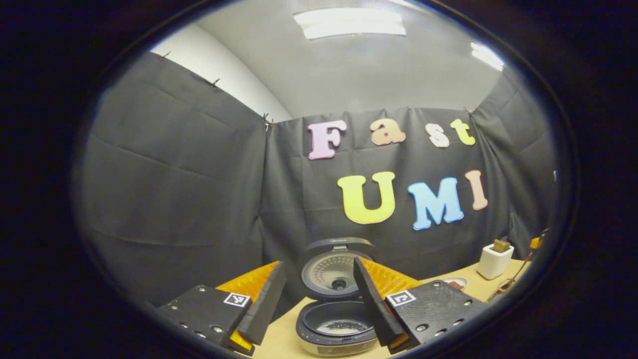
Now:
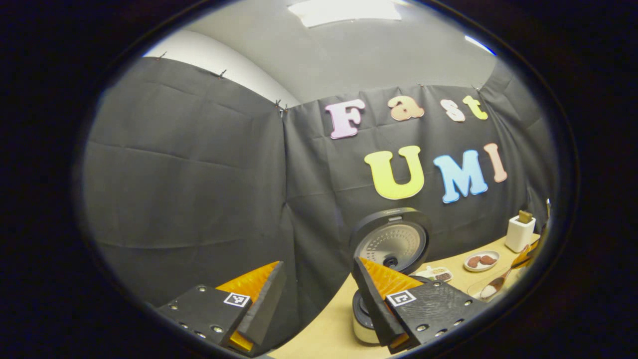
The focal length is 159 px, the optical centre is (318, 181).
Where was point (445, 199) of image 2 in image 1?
[416, 226]
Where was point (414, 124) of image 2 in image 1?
[393, 149]
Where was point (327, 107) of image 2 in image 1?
[309, 126]
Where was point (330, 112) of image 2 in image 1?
[311, 132]
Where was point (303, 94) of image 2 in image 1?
[294, 108]
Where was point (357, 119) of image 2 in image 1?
[336, 141]
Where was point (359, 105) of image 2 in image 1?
[341, 127]
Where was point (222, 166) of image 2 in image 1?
[200, 176]
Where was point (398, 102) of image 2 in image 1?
[381, 126]
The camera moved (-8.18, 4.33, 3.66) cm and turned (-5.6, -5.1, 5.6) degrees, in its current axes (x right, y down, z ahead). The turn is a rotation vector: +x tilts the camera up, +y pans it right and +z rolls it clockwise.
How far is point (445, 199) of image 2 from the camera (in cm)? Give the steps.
Same point in image 1: (416, 226)
Lens distortion: too large to triangulate
Estimated depth ≈ 72.1 cm
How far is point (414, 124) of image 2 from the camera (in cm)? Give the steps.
Same point in image 1: (393, 149)
Lens distortion: too large to triangulate
Estimated depth ≈ 87.9 cm
